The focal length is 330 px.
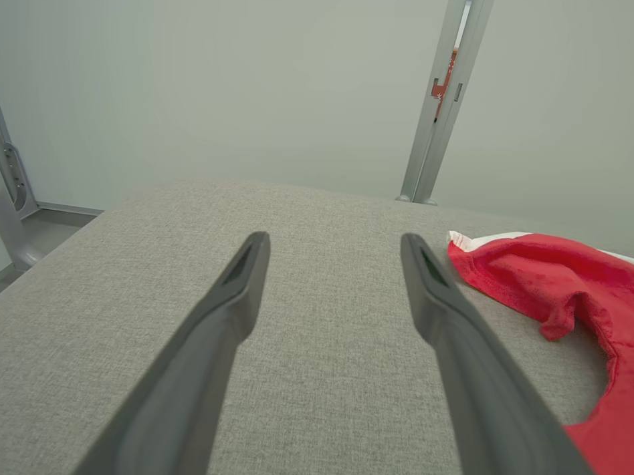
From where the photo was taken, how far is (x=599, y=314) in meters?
0.23

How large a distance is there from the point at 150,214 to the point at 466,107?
2.027 ft

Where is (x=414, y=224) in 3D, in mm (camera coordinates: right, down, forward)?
(119, -16, 395)

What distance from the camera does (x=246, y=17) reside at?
0.60 metres

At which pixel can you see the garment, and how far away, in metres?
[633, 317], 0.244 metres

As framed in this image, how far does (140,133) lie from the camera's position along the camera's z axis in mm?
748

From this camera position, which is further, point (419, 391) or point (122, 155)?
point (122, 155)

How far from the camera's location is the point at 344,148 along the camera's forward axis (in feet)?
2.37

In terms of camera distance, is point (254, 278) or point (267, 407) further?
point (267, 407)

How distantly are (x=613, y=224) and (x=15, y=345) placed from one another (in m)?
1.06

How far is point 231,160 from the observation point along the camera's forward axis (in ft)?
2.51

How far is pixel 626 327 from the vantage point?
0.23 m

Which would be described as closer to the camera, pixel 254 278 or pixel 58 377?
pixel 254 278

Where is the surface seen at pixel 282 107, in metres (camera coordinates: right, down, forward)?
(-0.074, -0.278, 0.690)

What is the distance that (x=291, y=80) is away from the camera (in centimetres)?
65.8

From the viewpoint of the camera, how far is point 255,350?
0.759 ft

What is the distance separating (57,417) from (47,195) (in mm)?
910

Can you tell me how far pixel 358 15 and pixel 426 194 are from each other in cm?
40.3
